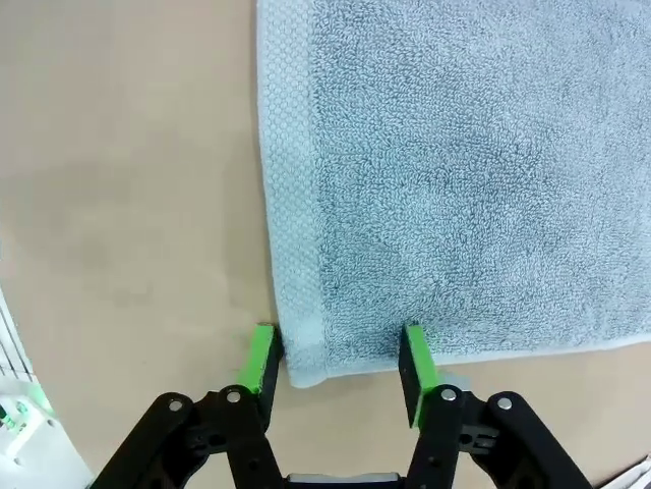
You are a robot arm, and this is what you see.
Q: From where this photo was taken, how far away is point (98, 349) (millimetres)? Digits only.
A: 153
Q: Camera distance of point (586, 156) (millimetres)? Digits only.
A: 125
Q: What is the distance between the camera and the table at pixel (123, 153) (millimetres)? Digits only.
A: 120
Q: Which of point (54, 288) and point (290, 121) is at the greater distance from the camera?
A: point (54, 288)
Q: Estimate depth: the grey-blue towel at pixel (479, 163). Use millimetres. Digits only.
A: 127
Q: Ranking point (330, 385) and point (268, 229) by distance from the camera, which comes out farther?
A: point (330, 385)
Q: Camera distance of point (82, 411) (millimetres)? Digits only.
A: 170
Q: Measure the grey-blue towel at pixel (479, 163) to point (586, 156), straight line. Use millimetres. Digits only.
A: 54
